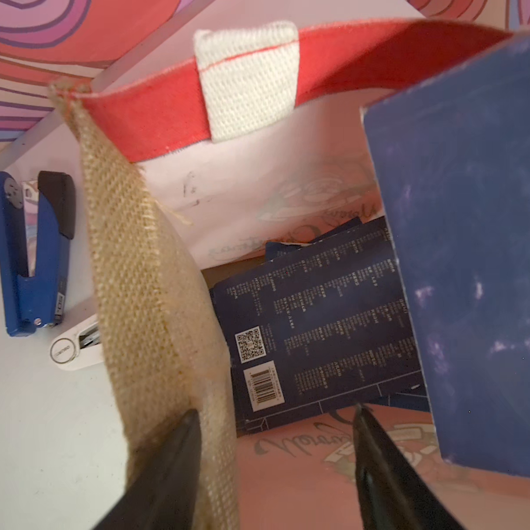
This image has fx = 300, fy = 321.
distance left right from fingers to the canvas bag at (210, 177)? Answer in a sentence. Centering the tool tip on the canvas bag calls for a sideways translation of 0.033 meters to the left.
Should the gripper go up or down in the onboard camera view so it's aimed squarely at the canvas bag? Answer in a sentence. To be aimed dead at the canvas bag, I should move in my camera view up.
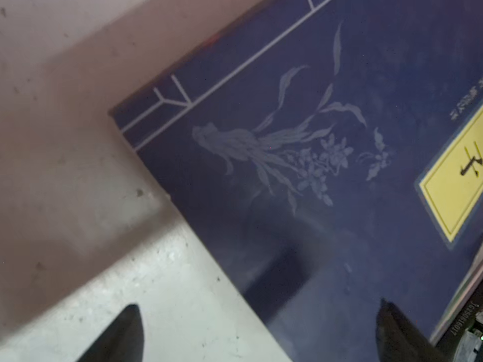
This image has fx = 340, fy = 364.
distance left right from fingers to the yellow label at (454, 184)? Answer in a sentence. Centering the tool tip on the yellow label calls for a sideways translation of 0.082 meters to the right.
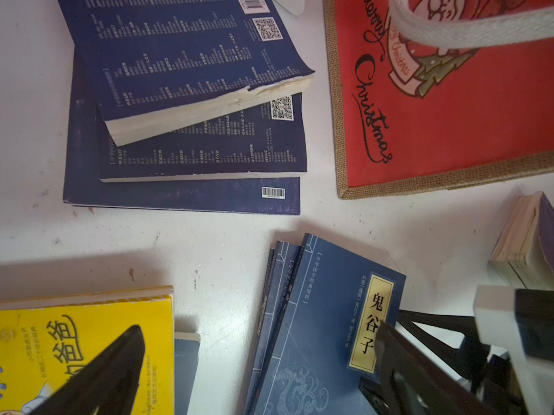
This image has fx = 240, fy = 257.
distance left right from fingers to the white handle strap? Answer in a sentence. Centering the tool tip on the white handle strap calls for a sideways translation of 0.111 meters to the right.
